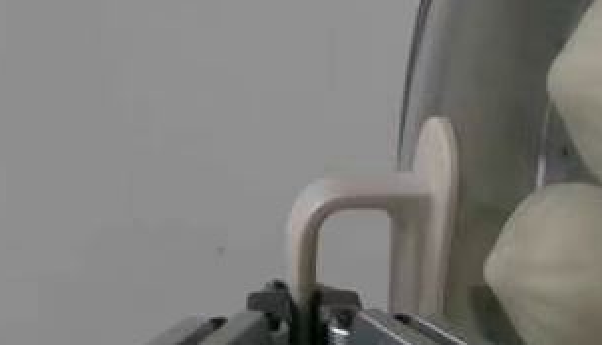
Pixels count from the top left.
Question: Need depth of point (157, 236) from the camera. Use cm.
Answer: Roughly 51.2 cm.

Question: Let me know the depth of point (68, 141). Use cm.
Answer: Roughly 49.6 cm.

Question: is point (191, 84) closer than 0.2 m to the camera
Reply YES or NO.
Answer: NO.

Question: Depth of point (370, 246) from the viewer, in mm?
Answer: Roughly 521 mm.

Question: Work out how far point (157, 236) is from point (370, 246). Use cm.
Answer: Roughly 16.7 cm.

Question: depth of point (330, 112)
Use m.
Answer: Roughly 0.505 m.

